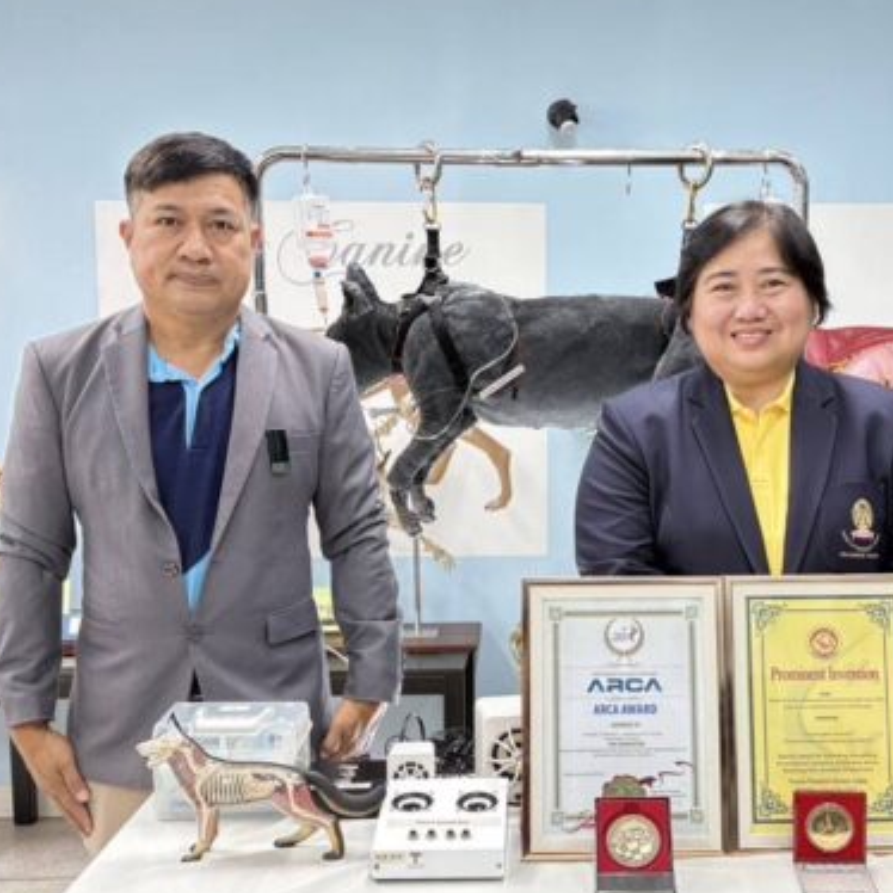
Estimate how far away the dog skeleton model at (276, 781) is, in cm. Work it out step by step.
Edges: (145, 742), (372, 817)
True size ≈ 27.4 cm
Size in pixels = √((372 - 145)² + (817 - 742)²) = 239 px
Focal length ≈ 1180 px
Depth = focal length · true size / size in pixels = 1180 · 27.4 / 239 = 135.3 cm
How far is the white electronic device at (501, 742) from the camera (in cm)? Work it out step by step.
Edges: (514, 694), (512, 802)
True size ≈ 13.9 cm
Size in pixels = √((514 - 512)² + (802 - 694)²) = 108 px
Depth = focal length · true size / size in pixels = 1180 · 13.9 / 108 = 151.9 cm
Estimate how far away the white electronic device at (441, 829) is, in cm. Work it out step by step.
Edges: (373, 830), (511, 830)
True size ≈ 15.2 cm
Size in pixels = 511 - 373 = 138 px
Depth = focal length · true size / size in pixels = 1180 · 15.2 / 138 = 130.0 cm
